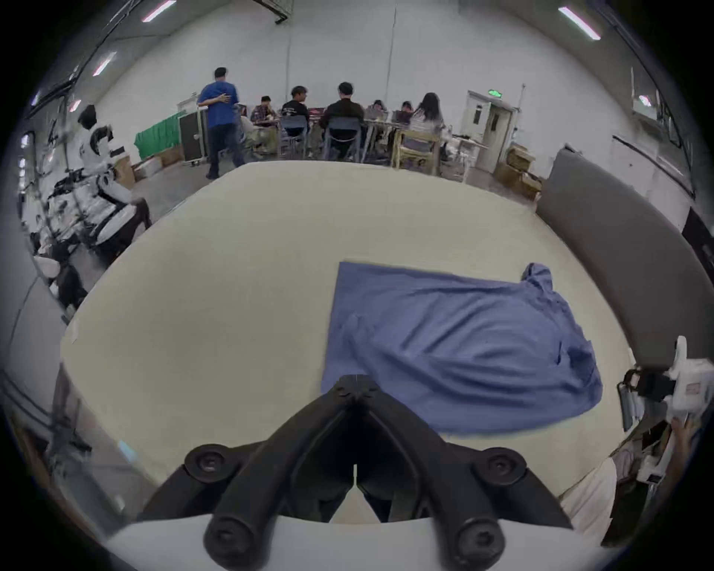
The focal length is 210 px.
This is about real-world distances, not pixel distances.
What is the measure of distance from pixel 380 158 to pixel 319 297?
396.3 centimetres

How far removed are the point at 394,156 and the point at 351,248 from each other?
2.783 metres

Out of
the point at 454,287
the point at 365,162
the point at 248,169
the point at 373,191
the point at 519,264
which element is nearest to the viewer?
the point at 454,287

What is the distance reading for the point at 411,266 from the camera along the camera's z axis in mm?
475

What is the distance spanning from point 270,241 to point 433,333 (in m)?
0.436

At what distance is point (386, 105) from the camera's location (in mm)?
3960

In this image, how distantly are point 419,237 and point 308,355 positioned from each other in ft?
1.440

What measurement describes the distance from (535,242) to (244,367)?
1073 millimetres

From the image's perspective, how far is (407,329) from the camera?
0.350 m

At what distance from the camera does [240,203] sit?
0.669 metres

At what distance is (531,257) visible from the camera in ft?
1.922

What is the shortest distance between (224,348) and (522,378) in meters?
0.516

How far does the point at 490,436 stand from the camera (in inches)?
8.78

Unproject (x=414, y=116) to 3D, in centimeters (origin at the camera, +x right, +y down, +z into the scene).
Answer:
(70.8, -209.1, 198.7)

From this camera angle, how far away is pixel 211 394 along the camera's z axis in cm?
23.9

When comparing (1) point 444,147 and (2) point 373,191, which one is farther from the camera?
(1) point 444,147

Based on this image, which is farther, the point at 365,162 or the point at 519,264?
the point at 365,162

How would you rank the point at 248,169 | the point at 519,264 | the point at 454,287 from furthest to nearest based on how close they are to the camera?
the point at 248,169 → the point at 519,264 → the point at 454,287

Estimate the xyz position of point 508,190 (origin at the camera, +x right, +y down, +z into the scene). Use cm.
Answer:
(360.3, -229.5, 384.3)

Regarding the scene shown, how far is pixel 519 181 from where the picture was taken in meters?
3.632

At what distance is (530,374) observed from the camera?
0.282 metres

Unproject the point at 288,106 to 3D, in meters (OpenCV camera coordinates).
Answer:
(-0.987, -2.568, 2.193)

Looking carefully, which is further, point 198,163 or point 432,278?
point 198,163
